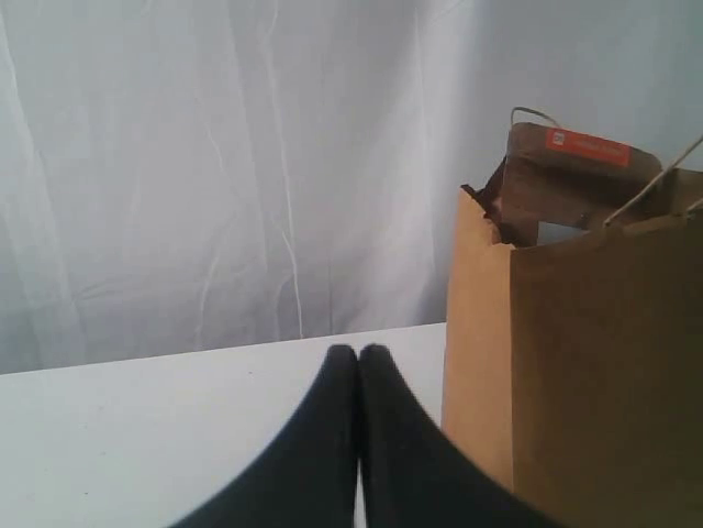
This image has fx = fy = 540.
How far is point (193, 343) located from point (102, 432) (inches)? The straight-line distance between point (193, 343) and point (102, 432) is 9.8 inches.
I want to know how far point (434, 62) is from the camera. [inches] From the viewpoint of this photo, point (434, 62) is 28.9 inches away.
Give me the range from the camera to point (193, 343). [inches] Point (193, 343) has a depth from the camera of 31.4 inches.
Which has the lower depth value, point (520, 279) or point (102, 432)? In the comparison between point (520, 279) and point (102, 432), the closer to the camera is point (520, 279).
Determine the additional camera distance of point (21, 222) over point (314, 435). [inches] Point (21, 222) is farther from the camera than point (314, 435) by 24.7 inches.
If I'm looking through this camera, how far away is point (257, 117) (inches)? Point (257, 117) is at a depth of 28.2 inches.
